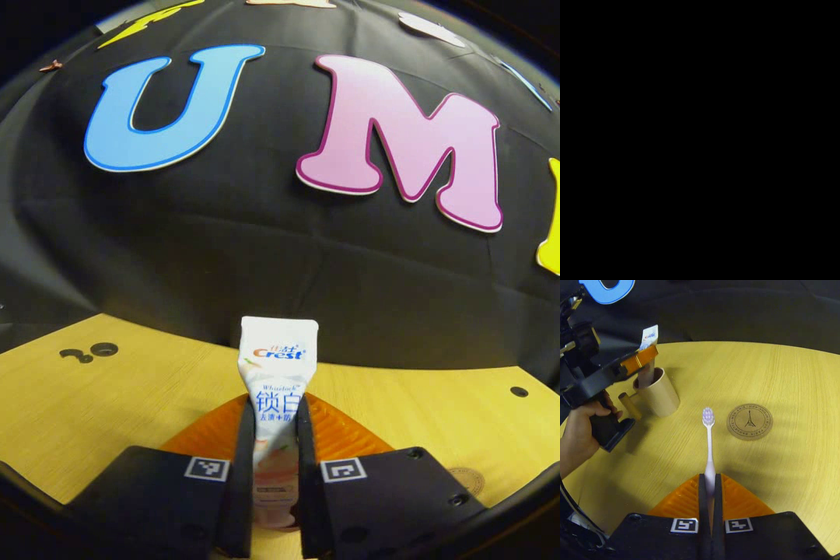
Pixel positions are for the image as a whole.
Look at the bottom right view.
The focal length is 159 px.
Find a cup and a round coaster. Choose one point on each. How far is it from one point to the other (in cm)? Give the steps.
Cup: pixel (657, 393), depth ≈ 32.6 cm
Round coaster: pixel (750, 421), depth ≈ 30.8 cm
Offset across the image ≈ 20.2 cm
Depth offset = 32.6 - 30.8 = 1.8 cm
Total distance = √(offset across the image² + depth offset²) = √(20.2² + 1.8²) = 20.3 cm
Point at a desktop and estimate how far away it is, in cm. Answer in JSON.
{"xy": [807, 423], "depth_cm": 26.6}
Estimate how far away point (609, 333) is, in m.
0.58
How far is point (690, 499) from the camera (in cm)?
9.8
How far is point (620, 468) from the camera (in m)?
0.30
